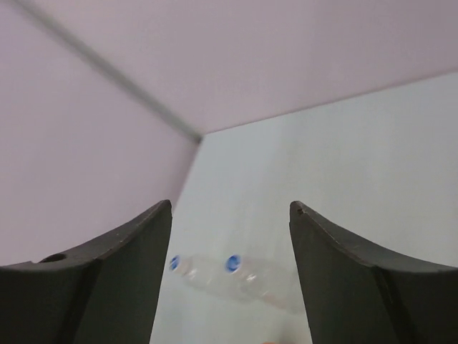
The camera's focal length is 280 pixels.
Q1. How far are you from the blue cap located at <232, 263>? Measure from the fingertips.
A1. 27.4 cm

